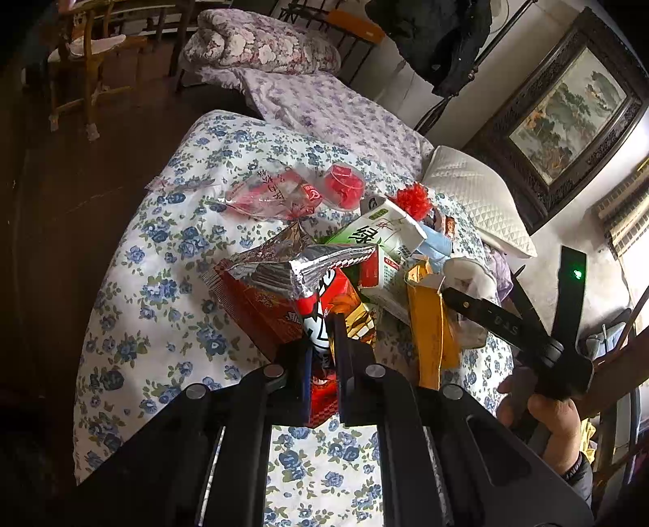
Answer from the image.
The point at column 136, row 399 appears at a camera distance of 4.1 inches.
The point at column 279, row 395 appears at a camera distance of 2.7 inches.
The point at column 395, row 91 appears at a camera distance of 48.7 inches.
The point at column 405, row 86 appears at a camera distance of 46.8 inches.
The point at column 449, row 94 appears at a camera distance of 36.2 inches.
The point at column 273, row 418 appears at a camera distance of 2.4 inches.
